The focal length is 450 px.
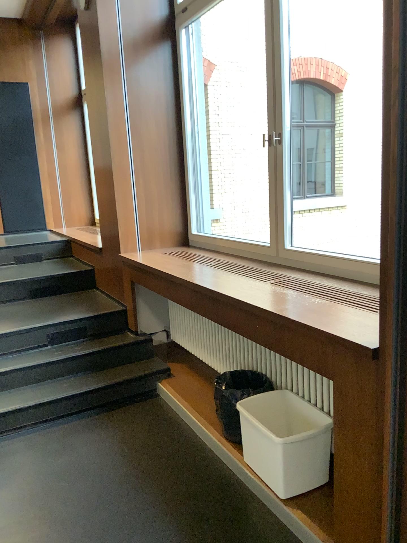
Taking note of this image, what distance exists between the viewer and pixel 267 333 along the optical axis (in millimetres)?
1938

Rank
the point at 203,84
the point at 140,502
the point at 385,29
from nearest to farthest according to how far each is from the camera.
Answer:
the point at 385,29 → the point at 140,502 → the point at 203,84

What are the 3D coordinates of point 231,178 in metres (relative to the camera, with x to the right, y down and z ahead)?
(0.26, -0.79, 4.11)

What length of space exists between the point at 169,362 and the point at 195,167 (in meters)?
1.66

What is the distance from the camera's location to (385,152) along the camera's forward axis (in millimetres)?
907

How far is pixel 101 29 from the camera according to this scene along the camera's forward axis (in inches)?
136

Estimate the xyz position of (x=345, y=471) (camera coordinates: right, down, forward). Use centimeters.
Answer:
(51, 73, 160)

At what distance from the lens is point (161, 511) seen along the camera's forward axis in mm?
2113

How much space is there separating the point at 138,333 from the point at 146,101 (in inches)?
76.4

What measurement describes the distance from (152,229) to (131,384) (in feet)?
4.31

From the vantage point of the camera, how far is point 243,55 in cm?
378

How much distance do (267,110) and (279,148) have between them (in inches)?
9.2

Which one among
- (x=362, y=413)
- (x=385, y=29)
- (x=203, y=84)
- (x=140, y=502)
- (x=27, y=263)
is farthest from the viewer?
(x=27, y=263)

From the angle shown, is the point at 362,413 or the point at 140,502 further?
the point at 140,502

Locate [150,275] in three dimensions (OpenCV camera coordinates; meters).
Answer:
(-0.35, 0.07, 3.06)

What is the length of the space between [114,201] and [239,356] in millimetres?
1738

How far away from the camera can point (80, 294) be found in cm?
443

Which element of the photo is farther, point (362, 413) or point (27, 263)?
point (27, 263)

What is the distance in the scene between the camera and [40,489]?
7.58 ft

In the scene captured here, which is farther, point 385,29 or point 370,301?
point 370,301

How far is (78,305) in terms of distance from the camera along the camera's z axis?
4039 millimetres

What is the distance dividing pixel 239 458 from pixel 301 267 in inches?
43.7

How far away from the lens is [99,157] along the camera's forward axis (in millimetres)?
3693
